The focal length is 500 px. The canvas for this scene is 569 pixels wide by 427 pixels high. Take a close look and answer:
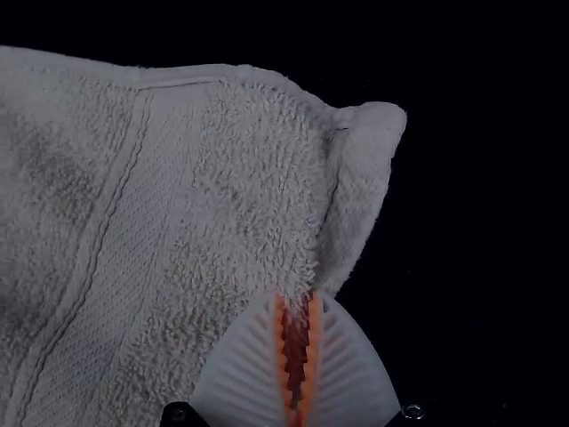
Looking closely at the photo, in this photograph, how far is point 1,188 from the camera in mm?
141
